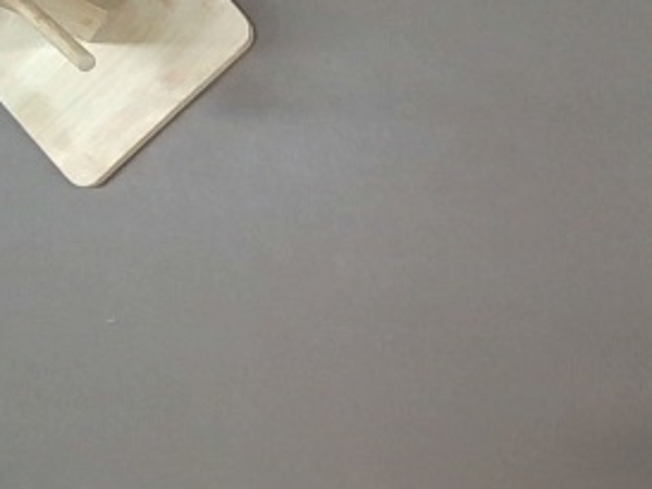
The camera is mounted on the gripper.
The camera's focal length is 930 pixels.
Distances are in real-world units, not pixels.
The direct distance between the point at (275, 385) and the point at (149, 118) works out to 198mm.
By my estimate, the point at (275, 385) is 645mm from the camera.
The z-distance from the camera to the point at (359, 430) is 635mm.
